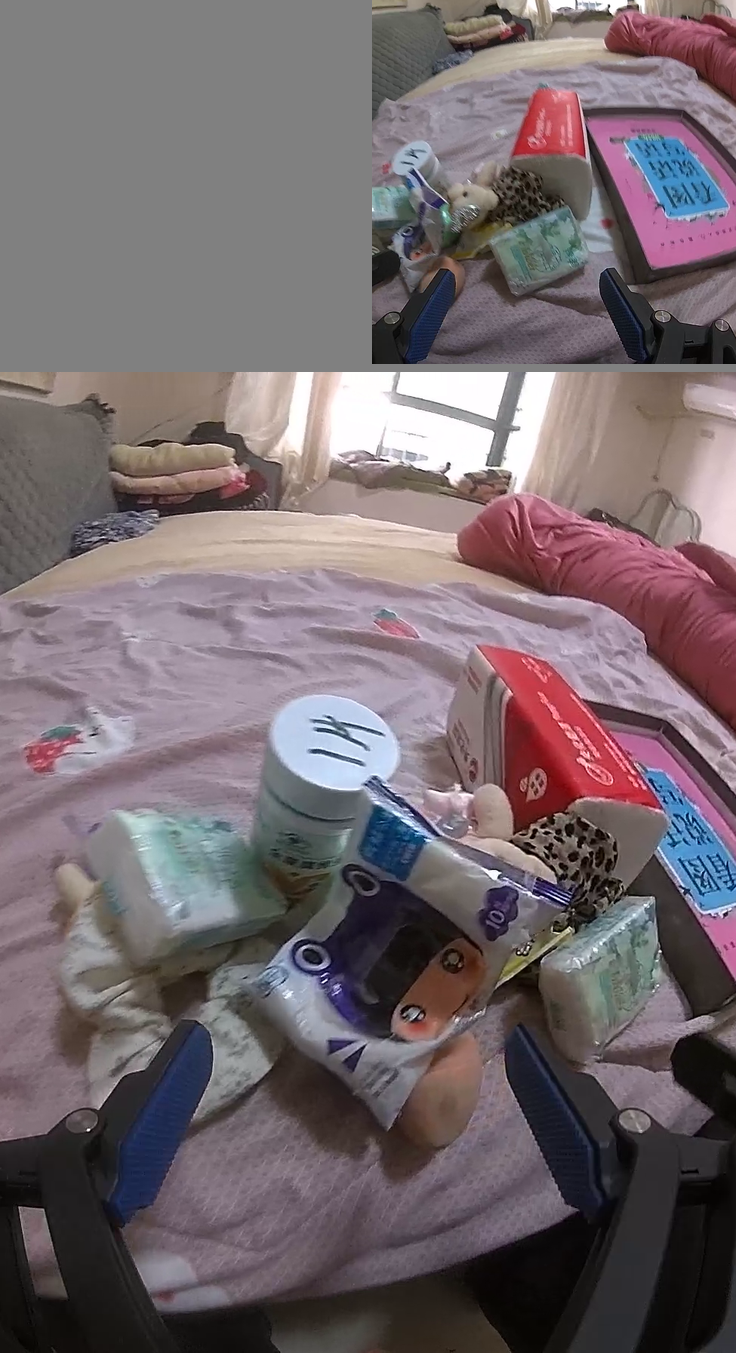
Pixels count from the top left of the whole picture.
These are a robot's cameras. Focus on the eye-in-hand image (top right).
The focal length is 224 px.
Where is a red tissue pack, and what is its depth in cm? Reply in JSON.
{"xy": [555, 145], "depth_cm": 19.5}
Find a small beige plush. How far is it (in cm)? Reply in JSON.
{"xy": [476, 196], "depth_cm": 19.8}
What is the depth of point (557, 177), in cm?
20.0
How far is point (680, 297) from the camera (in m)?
0.16
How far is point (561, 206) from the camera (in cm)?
20.3
